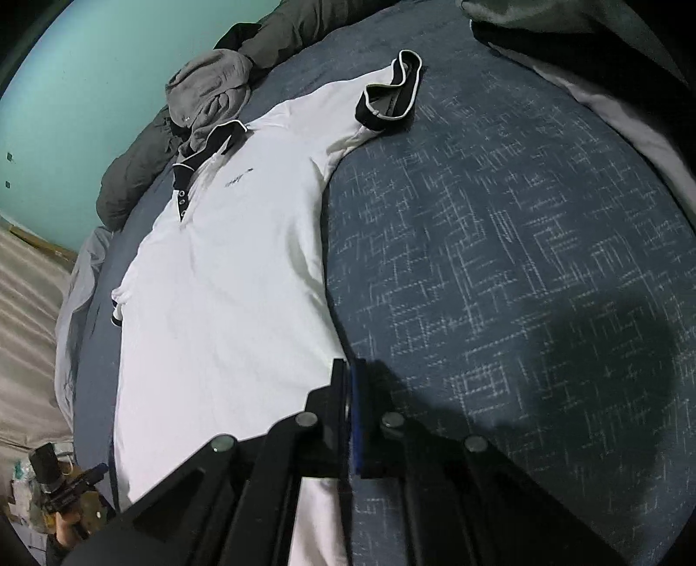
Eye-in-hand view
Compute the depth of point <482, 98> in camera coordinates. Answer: Around 14.7cm.
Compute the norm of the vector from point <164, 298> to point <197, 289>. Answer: ~10.4cm
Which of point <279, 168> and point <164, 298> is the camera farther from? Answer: Point <164, 298> lies farther out.
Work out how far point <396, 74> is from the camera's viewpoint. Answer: The depth is 20.4cm.
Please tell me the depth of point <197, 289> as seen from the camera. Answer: About 25.0cm.
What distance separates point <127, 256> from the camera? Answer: It's roughly 60.8cm from the lens.
